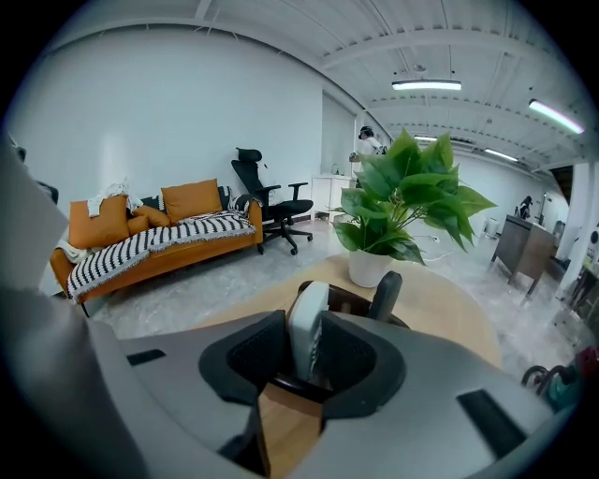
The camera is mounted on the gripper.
Input: I'm trying to tell which is farther from the camera, the potted plant @ (x=407, y=187) or the holder @ (x=348, y=297).
Output: The potted plant.
Input: How long would a straight line from the holder @ (x=348, y=297) to the potted plant @ (x=407, y=187) be? No need to be exact.
Output: 0.17 meters.
Input: Which of these two is further from the camera: pixel (x=271, y=134), pixel (x=364, y=118)?
Output: Pixel (x=364, y=118).
